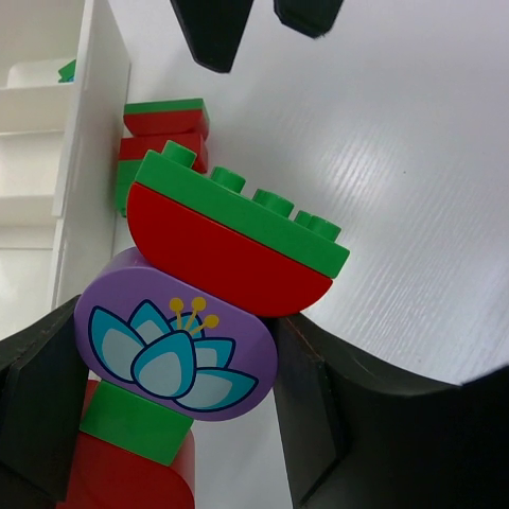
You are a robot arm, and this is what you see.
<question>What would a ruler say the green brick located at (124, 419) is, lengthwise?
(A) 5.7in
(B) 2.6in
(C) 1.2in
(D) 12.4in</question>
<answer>(C)</answer>
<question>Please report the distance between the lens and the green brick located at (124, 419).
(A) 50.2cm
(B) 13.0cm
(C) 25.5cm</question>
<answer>(B)</answer>
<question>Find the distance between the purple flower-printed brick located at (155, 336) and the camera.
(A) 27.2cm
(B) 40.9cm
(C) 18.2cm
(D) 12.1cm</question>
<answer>(D)</answer>
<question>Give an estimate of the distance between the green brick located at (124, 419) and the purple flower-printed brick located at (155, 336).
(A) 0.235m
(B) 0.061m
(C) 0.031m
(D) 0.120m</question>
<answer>(C)</answer>
